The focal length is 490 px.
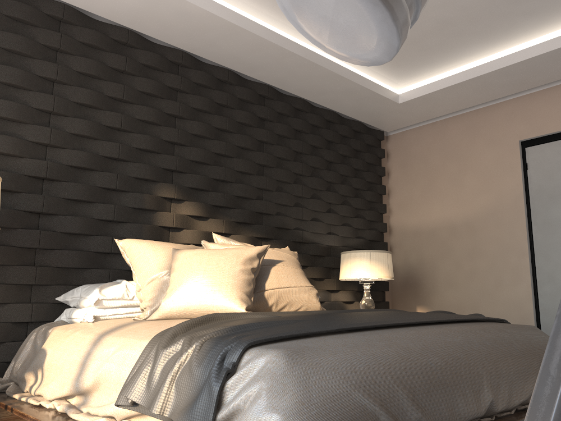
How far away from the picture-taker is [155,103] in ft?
11.5

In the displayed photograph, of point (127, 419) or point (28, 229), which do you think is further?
point (28, 229)

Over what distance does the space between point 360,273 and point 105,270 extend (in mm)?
1877

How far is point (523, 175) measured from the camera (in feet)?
13.6

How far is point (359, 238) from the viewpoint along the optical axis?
15.6ft

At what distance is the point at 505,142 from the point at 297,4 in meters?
4.57

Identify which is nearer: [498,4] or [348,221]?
[498,4]

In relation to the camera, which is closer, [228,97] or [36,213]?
[36,213]

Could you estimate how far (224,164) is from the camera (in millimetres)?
3829

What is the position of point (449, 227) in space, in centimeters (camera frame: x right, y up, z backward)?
(163, -16, -463)

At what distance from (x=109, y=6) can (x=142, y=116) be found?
2.26 ft

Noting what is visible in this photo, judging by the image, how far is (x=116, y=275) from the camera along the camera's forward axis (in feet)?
10.3

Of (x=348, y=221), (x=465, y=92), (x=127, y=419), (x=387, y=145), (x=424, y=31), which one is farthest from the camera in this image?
(x=387, y=145)

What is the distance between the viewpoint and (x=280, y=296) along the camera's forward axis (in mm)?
2600

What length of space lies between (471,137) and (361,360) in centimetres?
371

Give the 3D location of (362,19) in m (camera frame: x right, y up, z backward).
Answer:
(0.03, 0.08, -0.20)

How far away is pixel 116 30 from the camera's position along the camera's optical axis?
337cm

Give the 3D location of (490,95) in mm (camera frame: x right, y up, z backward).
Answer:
(1879, 1029, -4244)

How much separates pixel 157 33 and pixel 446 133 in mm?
2845

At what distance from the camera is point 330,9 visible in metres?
0.21

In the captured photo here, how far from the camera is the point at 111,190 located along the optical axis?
3241 mm

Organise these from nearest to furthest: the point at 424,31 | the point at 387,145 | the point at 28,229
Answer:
the point at 28,229 < the point at 424,31 < the point at 387,145

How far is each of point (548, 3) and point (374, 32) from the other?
3713mm
